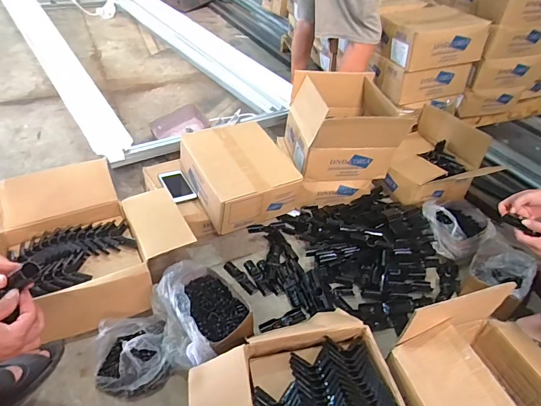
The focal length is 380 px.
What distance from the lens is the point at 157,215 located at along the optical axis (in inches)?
42.50

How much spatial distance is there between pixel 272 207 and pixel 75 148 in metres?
0.903

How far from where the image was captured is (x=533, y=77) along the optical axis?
1.550 metres

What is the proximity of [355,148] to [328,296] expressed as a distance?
47.2 cm

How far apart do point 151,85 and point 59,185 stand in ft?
3.544

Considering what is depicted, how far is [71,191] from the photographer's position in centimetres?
109.5

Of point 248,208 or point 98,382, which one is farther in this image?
point 248,208

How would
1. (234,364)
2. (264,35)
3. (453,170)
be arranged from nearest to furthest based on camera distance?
(234,364) < (453,170) < (264,35)

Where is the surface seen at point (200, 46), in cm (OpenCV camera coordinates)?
(-42.3, -95.2, 233.7)

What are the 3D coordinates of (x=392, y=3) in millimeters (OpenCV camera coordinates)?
(487, -793, 1514)

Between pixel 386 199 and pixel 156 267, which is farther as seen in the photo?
pixel 386 199

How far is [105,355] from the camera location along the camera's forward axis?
35.13 inches

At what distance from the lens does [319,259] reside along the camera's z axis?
1.111 metres

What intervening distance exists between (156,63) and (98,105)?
88.0 cm

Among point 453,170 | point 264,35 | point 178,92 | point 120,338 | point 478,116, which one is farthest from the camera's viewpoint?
point 264,35

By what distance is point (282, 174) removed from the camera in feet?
3.716

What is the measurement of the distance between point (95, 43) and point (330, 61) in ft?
4.994

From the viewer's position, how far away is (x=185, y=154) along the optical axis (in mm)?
1183

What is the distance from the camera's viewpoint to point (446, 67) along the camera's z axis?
1.350 m

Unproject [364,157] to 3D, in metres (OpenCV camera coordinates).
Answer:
(0.306, -0.147, 1.241)

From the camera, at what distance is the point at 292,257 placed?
114.4 cm

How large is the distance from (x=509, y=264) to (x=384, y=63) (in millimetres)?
806
